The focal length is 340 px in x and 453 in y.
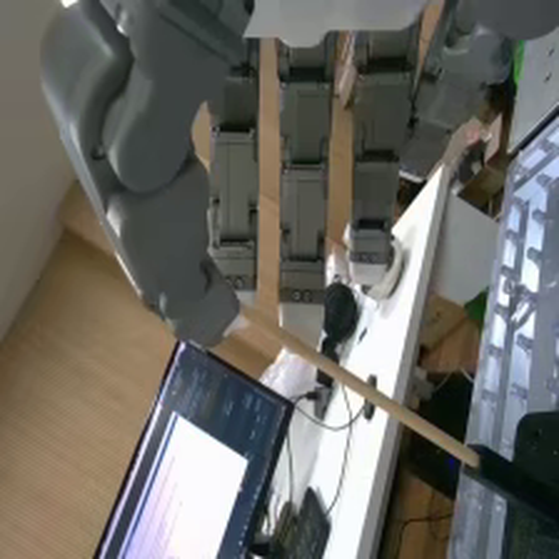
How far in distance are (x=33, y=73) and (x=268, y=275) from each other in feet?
5.306

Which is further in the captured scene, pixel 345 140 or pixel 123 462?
pixel 345 140

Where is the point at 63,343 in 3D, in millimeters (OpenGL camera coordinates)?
(-1519, -338, -2348)

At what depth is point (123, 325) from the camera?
95.88 inches

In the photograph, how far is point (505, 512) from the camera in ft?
0.641

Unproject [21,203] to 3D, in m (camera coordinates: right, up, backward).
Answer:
(-1.527, 0.329, -1.976)

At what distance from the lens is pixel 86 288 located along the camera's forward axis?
8.031ft

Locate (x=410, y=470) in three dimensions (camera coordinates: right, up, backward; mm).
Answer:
(322, -367, -861)

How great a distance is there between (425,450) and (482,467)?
2.641 ft

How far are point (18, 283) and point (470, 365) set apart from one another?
2691mm

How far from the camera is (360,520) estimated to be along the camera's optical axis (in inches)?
18.99

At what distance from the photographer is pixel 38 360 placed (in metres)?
2.302

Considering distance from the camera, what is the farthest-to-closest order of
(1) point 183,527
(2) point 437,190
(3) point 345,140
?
(3) point 345,140
(1) point 183,527
(2) point 437,190

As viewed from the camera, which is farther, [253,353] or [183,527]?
[253,353]

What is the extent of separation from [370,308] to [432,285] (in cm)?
19.4

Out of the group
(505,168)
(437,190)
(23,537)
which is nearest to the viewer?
(437,190)

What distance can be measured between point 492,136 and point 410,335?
161.0cm

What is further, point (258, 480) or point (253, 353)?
point (253, 353)

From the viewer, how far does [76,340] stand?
2.364 metres

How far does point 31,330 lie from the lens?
91.91 inches

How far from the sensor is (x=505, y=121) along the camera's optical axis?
1747 millimetres

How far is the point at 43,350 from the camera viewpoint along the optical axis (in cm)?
231.9

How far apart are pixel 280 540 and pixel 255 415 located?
0.222 metres
